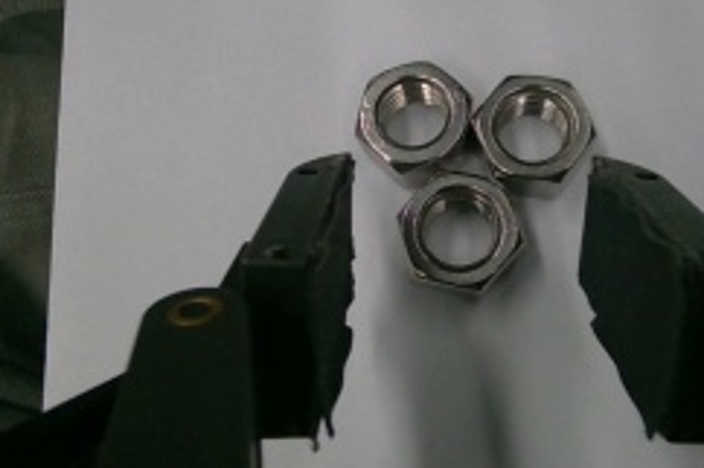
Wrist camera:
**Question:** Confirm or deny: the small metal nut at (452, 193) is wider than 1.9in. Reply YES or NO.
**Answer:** NO

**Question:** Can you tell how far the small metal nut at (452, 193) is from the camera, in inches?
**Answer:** 4.7in

